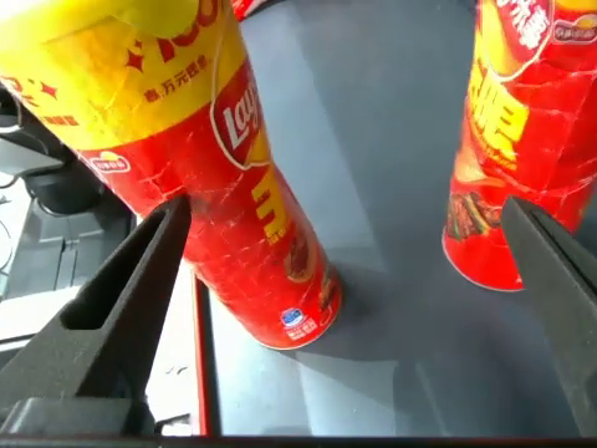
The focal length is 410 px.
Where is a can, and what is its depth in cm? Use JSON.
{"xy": [127, 70], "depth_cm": 9.6}
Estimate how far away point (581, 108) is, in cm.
12.3
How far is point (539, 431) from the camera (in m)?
0.185
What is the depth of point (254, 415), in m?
0.218
